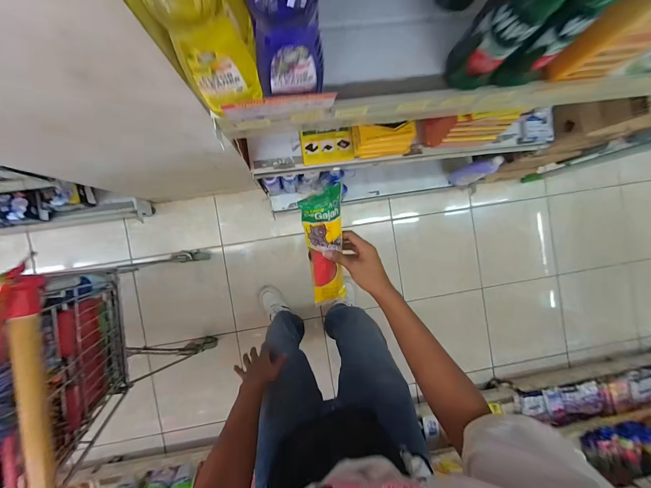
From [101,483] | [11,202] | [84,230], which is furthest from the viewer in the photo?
[84,230]

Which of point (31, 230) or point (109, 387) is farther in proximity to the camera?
point (31, 230)

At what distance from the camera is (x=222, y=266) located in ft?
4.26

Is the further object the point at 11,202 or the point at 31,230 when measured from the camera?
the point at 31,230

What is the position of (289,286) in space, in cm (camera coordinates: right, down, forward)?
(-16.9, 20.2, 134.1)

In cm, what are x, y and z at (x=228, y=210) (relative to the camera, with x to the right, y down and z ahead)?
(-43.0, -15.0, 127.0)

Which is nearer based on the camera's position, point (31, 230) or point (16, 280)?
point (16, 280)

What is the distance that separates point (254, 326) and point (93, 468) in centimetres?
82.6

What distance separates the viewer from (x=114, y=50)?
0.36 m

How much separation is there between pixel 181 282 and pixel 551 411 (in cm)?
165.5

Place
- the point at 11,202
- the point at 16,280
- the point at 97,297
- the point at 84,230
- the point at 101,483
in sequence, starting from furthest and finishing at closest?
the point at 84,230 → the point at 101,483 → the point at 11,202 → the point at 97,297 → the point at 16,280

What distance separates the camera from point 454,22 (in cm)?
45.9

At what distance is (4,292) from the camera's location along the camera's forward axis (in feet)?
1.13

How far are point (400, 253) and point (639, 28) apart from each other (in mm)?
1030

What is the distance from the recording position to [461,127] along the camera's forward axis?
66.2 cm

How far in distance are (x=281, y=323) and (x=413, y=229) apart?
71.2 centimetres

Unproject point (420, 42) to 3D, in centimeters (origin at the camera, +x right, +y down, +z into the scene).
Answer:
(16.5, -35.0, 49.5)

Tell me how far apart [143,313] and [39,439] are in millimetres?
908

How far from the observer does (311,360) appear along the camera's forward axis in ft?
4.13

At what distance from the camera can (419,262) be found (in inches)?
50.69

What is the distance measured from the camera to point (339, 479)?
16.86 inches

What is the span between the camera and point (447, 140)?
0.71m

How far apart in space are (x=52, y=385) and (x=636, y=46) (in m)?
1.14
